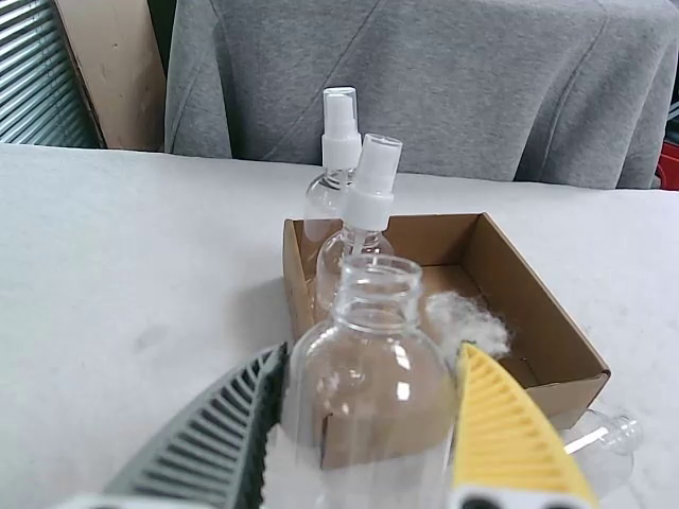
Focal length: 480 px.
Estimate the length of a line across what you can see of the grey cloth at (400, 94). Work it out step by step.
Real span ≈ 52.2 cm
Opposite edges: (167, 94), (669, 94)
Span in pixels = 669 − 167 = 502 px
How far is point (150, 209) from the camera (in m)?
0.41
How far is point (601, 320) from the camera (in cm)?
36.3
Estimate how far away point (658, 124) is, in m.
0.52
